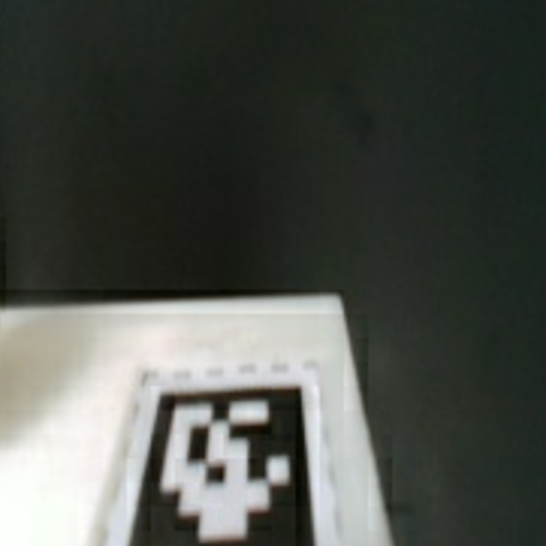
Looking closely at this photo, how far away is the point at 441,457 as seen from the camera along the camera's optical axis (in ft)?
0.495

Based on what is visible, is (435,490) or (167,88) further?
(435,490)

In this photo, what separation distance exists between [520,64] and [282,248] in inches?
2.71

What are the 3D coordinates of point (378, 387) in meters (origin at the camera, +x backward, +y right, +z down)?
(-0.145, 0.032, 0.020)

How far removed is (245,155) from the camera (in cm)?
13.0

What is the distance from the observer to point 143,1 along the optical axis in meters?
0.122

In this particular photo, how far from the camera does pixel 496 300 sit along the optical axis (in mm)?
140

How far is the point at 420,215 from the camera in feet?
0.441

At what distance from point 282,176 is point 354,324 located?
0.033m

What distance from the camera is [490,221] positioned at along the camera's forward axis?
0.443 ft

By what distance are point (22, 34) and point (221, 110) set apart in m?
0.051

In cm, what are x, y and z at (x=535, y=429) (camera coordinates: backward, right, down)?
(-14.9, 8.2, 2.8)

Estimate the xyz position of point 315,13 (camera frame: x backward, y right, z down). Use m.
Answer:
(-0.123, 0.011, -0.037)

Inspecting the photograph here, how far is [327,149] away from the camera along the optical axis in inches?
5.12

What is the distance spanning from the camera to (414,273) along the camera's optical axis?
5.42 inches

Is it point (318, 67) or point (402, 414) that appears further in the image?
point (402, 414)

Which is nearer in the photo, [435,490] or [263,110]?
[263,110]

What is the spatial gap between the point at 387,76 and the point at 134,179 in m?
0.070

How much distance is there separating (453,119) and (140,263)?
0.090m

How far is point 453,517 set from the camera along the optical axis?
15.6 centimetres

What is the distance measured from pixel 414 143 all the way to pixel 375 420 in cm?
5.0
